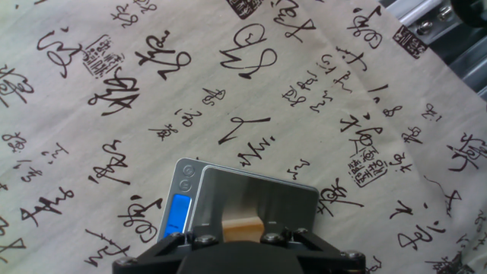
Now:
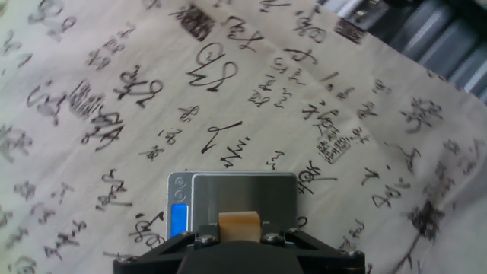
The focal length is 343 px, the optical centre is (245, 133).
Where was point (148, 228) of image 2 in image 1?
[142, 214]
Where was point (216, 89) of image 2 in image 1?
[249, 76]
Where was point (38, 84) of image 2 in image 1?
[53, 28]
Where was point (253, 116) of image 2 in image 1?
[284, 114]
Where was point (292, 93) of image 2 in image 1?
[333, 99]
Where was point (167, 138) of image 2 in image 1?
[183, 118]
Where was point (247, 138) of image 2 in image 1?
[272, 138]
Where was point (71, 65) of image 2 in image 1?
[94, 15]
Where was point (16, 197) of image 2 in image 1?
[3, 146]
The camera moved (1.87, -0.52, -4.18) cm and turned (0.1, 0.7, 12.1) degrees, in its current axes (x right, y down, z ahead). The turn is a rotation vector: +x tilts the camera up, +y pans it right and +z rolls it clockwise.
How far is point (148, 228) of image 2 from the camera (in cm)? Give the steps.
Match in image 1: (142, 214)
Lens distortion: small
Corrected for the turn = (142, 214) rotated by (-0.1, -0.7, -12.1) degrees = (157, 235)
Disparity in x = 157 - 148 = 9 px, too small to triangulate
Depth ≈ 33.3 cm
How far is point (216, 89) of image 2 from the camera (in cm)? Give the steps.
Match in image 1: (249, 76)
Lens distortion: small
Corrected for the turn = (249, 76) rotated by (-0.1, -0.7, -12.1) degrees = (233, 77)
Disparity in x = 233 - 216 = 17 px
Pixels from centre = 233 - 245 = -12 px
Depth = (focal length * move right - pixels from centre * move ahead) / disparity = (343 * 1.87 - (-12) * (-4.18)) / 17 = (641.41 - 50.16) / 17 = 591.25 / 17 = 34.8 cm
